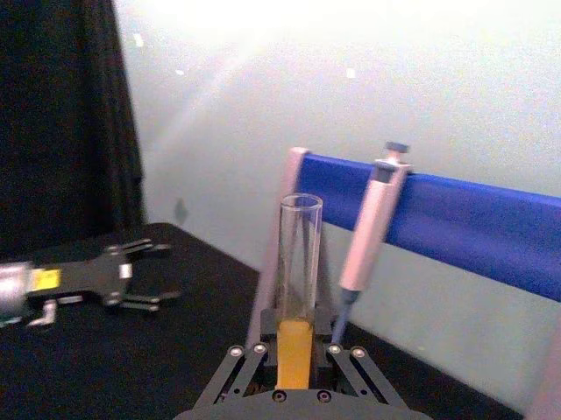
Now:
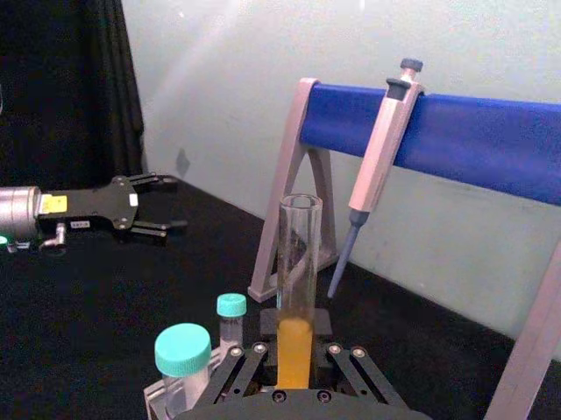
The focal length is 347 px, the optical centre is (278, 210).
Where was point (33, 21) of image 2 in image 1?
[39, 80]
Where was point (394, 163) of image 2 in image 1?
[385, 240]
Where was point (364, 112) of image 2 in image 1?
[354, 186]
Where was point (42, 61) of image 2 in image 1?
[46, 117]
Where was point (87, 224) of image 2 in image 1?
[77, 298]
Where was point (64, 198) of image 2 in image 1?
[55, 272]
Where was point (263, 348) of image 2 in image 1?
on the gripper
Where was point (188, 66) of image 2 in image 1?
[186, 120]
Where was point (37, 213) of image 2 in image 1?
[26, 290]
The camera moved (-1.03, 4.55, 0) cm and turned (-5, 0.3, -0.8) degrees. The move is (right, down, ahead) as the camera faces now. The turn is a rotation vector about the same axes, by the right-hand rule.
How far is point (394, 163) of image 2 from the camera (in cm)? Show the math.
Match in image 1: (385, 240)
Lens distortion: small
Corrected for the turn = (385, 240) rotated by (5, -0.3, 0.8) degrees = (382, 211)
Disparity in y = 211 - 163 = 48 px
Pixels from centre = 211 - 210 = 1 px
Depth = (focal length * move down - pixels from centre * move ahead) / disparity = (347 * 4.55 - 1 * 0) / 48 = (1578.85 - 0) / 48 = 1578.85 / 48 = 32.9 cm
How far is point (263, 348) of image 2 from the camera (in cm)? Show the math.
Match in image 1: it moves with the camera, so can't triangulate
Depth ~ 13.6 cm
